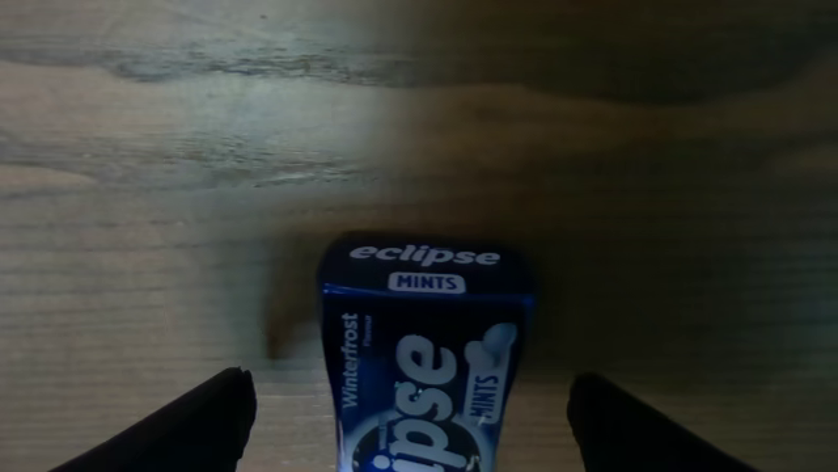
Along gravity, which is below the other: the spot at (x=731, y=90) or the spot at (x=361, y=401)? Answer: the spot at (x=731, y=90)
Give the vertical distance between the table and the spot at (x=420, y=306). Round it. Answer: 2cm
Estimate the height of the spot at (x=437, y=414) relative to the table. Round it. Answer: 2cm
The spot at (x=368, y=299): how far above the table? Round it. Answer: 2cm
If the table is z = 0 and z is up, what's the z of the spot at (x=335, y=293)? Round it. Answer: 2cm
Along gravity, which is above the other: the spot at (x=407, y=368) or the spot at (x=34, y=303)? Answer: the spot at (x=407, y=368)
